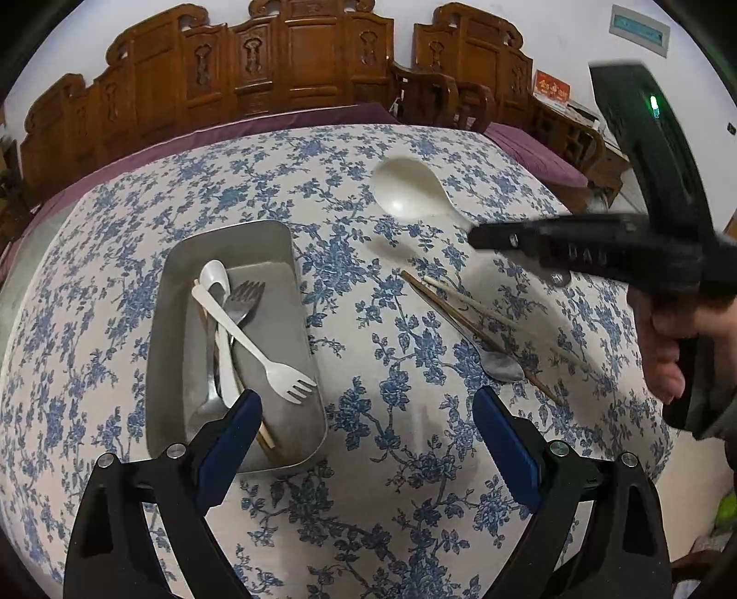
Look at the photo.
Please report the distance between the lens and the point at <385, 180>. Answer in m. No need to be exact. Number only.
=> 0.22
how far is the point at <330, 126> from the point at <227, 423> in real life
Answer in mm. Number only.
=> 638
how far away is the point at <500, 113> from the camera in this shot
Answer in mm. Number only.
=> 1082
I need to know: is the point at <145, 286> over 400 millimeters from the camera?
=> no
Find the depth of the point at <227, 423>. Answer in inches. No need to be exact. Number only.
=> 3
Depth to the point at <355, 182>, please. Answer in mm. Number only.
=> 384
